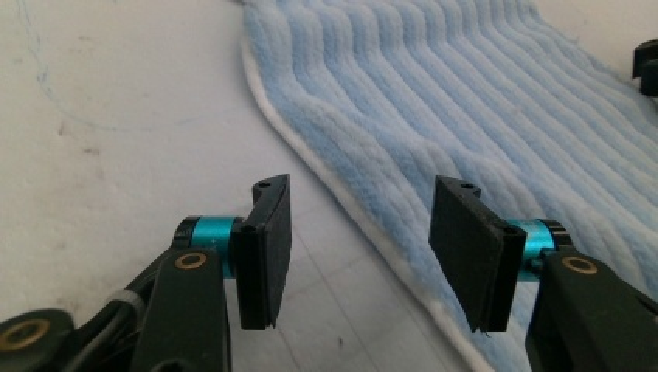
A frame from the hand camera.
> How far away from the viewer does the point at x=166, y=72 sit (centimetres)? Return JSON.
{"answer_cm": 14.8}
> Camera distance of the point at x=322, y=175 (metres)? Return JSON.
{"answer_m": 0.134}
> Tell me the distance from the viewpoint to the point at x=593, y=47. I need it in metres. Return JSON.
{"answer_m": 0.276}
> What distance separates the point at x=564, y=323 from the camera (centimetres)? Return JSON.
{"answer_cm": 5.6}
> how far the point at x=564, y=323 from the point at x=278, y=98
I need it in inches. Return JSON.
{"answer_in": 5.1}
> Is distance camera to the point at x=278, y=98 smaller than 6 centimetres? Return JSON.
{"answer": false}
